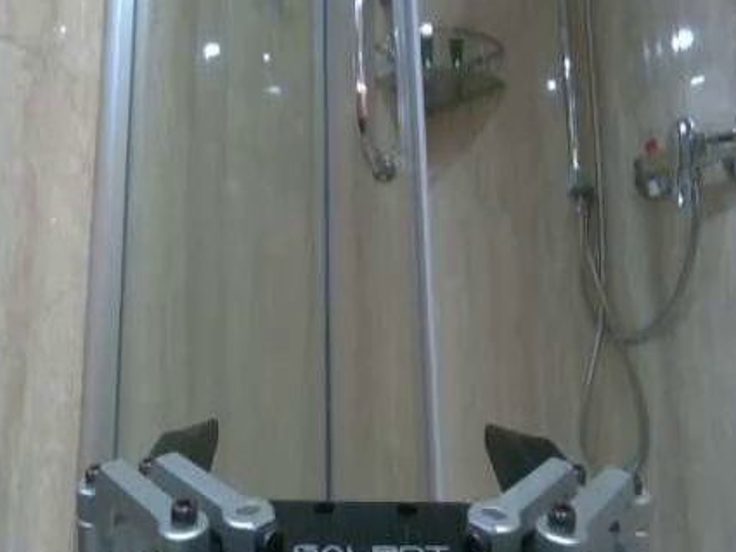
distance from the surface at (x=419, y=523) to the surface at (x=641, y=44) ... 124.7 centimetres
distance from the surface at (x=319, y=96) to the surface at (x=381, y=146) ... 8.0 centimetres
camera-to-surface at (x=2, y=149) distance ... 64.4 centimetres
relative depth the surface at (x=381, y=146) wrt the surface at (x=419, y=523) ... 37.8 centimetres
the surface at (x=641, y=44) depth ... 118.2 centimetres
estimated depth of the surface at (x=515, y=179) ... 130.2 centimetres
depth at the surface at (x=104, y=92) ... 74.0 centimetres
